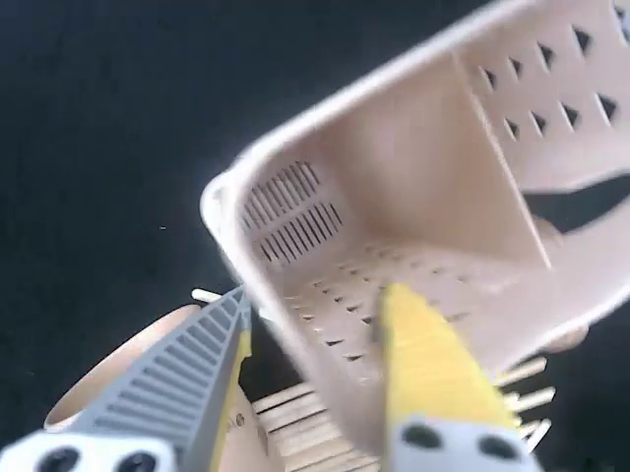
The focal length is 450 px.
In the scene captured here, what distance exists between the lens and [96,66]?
9.07 inches

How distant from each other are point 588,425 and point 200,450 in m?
0.310

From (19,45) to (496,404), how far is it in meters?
0.258

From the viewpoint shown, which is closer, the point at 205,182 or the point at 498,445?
the point at 498,445

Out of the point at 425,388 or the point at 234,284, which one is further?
the point at 234,284

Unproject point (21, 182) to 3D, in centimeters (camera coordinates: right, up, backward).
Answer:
(-14.1, 2.4, -22.4)

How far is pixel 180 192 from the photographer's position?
239 mm

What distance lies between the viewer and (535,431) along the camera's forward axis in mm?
286

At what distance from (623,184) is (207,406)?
0.311 metres

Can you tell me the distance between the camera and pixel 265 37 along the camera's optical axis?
245 mm

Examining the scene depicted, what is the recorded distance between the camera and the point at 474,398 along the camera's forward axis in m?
0.087

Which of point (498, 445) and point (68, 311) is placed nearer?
point (498, 445)

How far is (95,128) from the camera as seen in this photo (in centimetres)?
23.1

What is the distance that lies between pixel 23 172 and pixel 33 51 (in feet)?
0.200

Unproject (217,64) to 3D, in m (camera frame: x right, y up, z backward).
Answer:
(-0.047, 0.089, -0.241)

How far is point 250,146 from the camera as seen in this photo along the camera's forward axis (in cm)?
24.5

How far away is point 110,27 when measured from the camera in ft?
0.759
